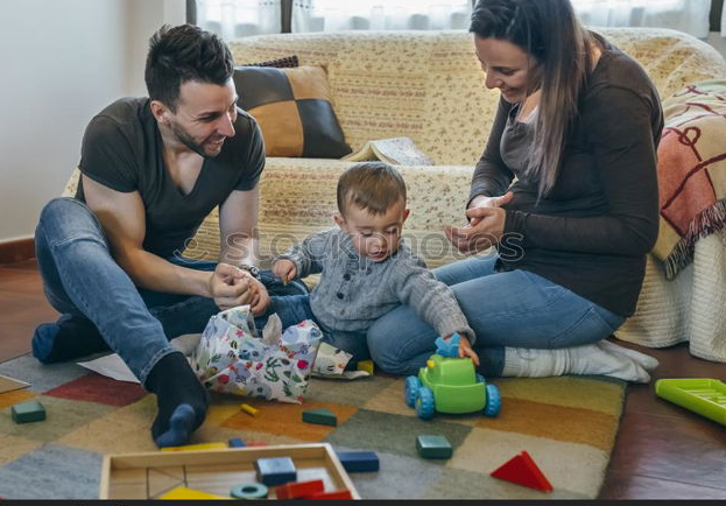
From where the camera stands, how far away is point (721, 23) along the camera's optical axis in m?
2.99

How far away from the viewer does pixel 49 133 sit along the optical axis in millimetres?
3247

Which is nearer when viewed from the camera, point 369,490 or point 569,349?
point 369,490

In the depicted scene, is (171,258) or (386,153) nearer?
(171,258)

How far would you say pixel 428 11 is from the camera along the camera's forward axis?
11.1ft

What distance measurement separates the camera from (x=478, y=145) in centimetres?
284

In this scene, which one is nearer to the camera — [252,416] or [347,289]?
[252,416]

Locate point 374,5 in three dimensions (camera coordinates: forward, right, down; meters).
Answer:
(3.45, 0.05, -1.04)

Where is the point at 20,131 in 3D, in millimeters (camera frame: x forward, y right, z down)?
(3090, -1291, -459)

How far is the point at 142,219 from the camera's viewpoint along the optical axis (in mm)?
1763

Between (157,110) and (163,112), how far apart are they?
15 millimetres

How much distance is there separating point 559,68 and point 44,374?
1197mm

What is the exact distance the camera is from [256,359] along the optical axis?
1.54 metres

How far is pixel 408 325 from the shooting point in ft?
5.66

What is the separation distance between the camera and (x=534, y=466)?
1.21 m

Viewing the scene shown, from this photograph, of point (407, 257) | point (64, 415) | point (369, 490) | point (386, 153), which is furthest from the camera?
point (386, 153)

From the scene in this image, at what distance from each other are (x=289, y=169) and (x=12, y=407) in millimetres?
1250

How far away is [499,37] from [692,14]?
5.94 ft

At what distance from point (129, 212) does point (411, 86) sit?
59.8 inches

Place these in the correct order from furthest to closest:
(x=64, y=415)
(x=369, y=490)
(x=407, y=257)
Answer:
(x=407, y=257)
(x=64, y=415)
(x=369, y=490)

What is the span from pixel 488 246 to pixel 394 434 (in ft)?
1.50

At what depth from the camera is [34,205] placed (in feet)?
10.5

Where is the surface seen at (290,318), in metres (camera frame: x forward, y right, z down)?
(1.83, -0.16, 0.15)
